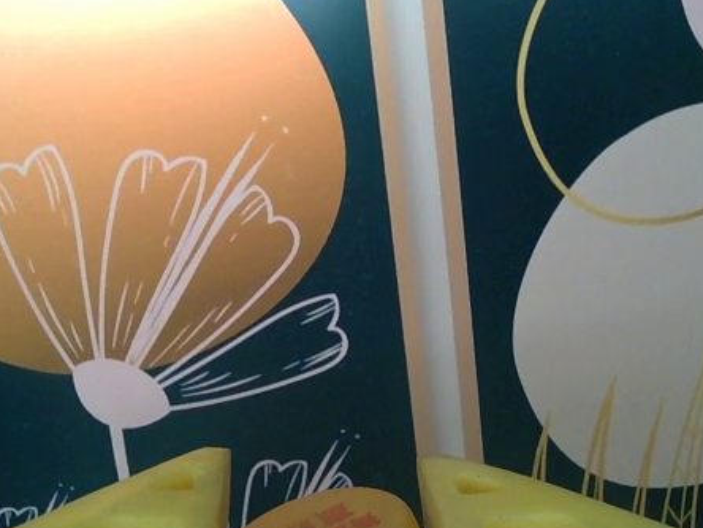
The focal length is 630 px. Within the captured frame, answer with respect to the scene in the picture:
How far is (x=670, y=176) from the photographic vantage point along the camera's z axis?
387 mm

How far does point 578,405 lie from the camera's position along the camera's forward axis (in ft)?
1.34

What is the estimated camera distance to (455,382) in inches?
15.42

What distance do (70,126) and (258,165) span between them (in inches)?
4.01

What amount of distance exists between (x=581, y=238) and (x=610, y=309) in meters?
0.05

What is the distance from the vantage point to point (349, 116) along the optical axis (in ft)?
1.14

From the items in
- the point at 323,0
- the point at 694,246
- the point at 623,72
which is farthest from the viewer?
the point at 694,246

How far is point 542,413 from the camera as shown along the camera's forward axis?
0.41 meters

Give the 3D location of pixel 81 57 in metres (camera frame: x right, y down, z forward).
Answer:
(-0.141, -0.108, 0.316)

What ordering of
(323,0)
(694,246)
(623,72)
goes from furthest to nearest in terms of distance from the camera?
(694,246)
(623,72)
(323,0)

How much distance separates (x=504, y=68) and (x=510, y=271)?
118mm

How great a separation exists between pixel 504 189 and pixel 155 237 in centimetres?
20.2

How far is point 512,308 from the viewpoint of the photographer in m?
0.39

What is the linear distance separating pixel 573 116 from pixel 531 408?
181 mm

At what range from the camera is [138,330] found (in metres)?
0.35

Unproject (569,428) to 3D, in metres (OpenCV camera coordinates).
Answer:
(0.140, 0.106, 0.412)

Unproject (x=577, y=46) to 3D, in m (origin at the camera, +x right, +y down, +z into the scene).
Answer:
(0.128, -0.124, 0.361)

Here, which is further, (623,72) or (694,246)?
(694,246)

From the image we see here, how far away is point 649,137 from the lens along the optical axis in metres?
0.38

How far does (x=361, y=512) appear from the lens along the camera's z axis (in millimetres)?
97

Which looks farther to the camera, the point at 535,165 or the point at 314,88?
the point at 535,165

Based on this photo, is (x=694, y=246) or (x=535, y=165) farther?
(x=694, y=246)

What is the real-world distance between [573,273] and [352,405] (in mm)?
157
